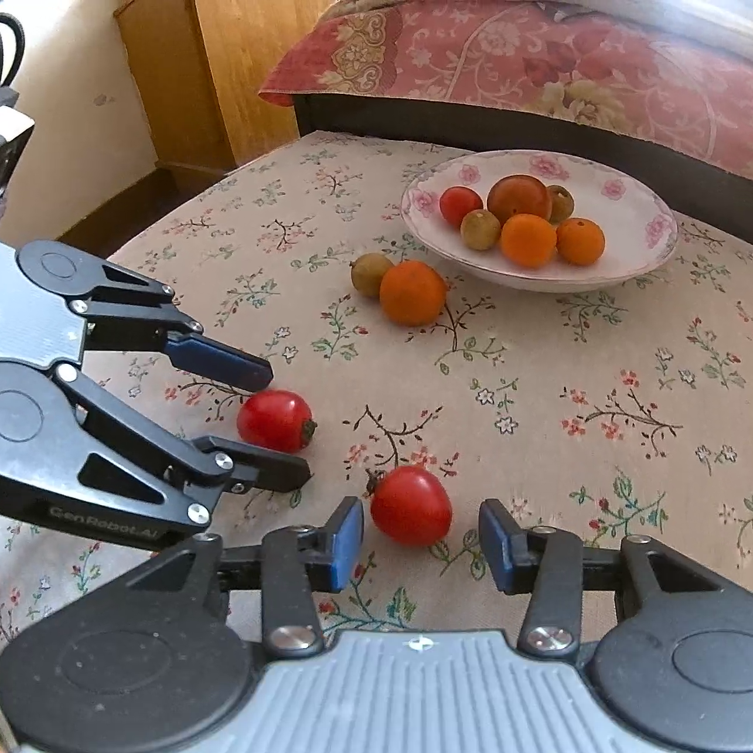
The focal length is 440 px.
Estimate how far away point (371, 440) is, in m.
0.196
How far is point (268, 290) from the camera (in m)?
0.269
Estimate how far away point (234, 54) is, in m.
0.582
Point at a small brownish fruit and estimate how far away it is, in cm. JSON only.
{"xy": [371, 274], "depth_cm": 23.9}
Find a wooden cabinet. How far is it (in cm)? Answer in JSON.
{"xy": [222, 77], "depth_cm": 59.8}
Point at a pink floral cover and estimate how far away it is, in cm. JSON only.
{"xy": [592, 64], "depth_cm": 26.0}
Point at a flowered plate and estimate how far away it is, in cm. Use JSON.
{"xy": [626, 234], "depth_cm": 25.6}
